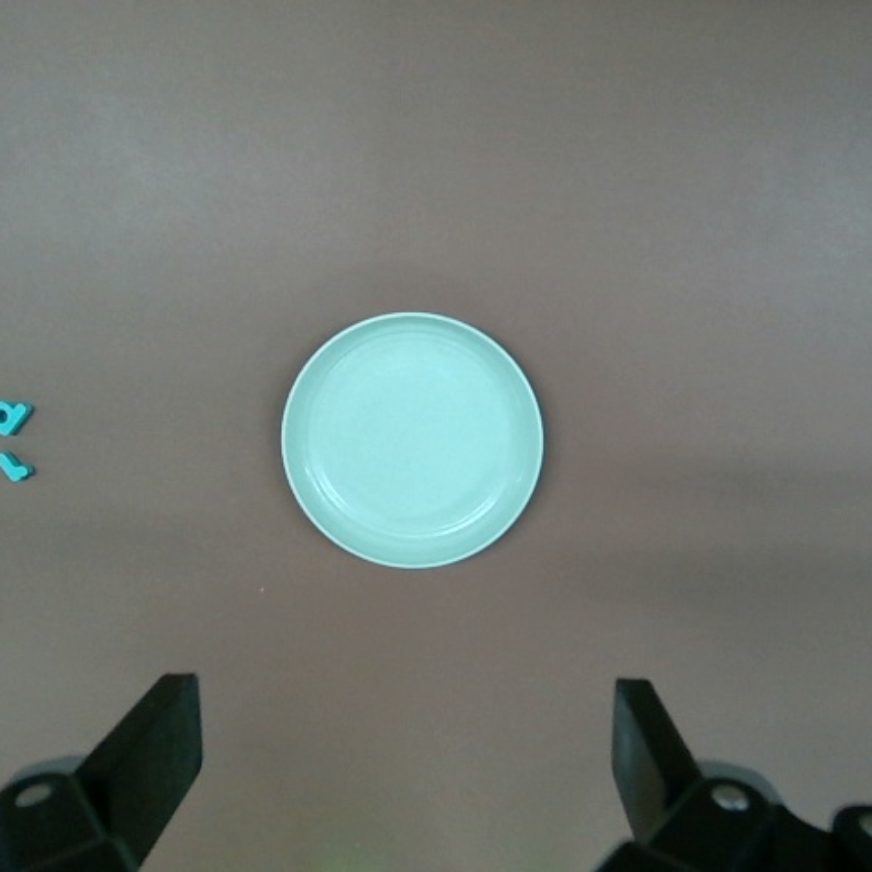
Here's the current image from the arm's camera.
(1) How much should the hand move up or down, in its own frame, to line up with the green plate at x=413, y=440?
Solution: 1.3 centimeters up.
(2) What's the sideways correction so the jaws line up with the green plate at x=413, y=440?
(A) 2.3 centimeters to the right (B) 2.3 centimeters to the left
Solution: B
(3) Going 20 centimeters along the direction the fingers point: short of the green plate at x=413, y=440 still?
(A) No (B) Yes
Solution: B
